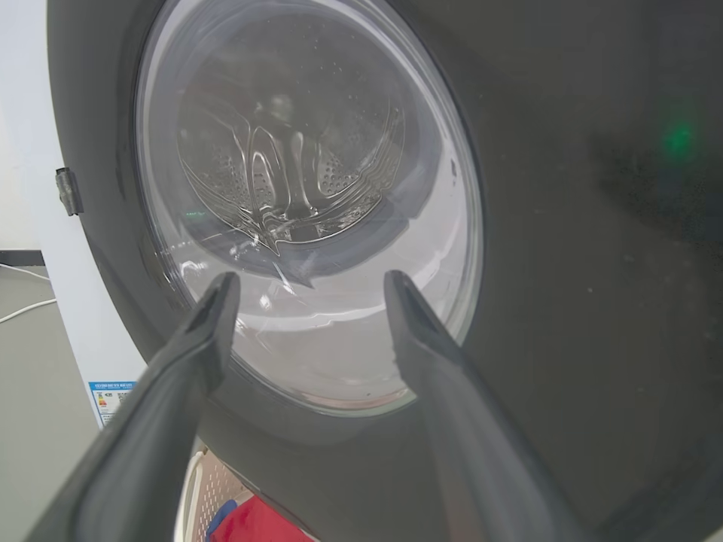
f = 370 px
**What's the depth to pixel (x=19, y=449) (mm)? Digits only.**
527

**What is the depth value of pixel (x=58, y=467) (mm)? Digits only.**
519

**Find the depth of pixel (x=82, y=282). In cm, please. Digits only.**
41.3

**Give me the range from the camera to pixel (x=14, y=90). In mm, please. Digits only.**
299

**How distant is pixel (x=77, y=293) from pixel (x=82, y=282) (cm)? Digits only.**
1.8

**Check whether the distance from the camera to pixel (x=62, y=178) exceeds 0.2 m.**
Yes

